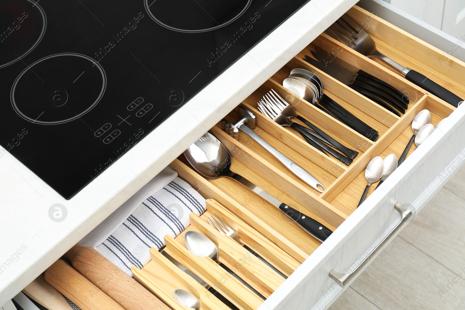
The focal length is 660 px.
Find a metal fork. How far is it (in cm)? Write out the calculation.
Pixel: (311, 136)
Opposite edges: (262, 99), (352, 161)
Apparent size = √((352 − 262)² + (161 − 99)²) = 109 px
Real size ≈ 20.7 cm
Depth = focal length × real size / apparent size = 660 × 20.7 / 109 = 125.3 cm
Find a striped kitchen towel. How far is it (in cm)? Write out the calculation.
Pixel: (151, 225)
Opposite edges: (110, 260), (194, 189)
Apparent size = √((194 − 110)² + (260 − 189)²) = 110 px
Real size ≈ 19.5 cm
Depth = focal length × real size / apparent size = 660 × 19.5 / 110 = 117.0 cm
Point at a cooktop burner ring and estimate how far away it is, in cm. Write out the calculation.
Pixel: (64, 91)
Opposite edges: (12, 105), (106, 75)
Apparent size = √((106 − 12)² + (105 − 75)²) = 99 px
Real size ≈ 16.0 cm
Depth = focal length × real size / apparent size = 660 × 16.0 / 99 = 106.7 cm
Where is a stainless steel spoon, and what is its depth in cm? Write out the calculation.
Pixel: (210, 252)
Opposite edges: (185, 233), (264, 299)
Apparent size = √((264 − 185)² + (299 − 233)²) = 103 px
Real size ≈ 17.8 cm
Depth = focal length × real size / apparent size = 660 × 17.8 / 103 = 114.1 cm
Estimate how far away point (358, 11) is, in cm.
129.8
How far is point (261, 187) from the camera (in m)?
1.223
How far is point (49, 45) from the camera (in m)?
1.137
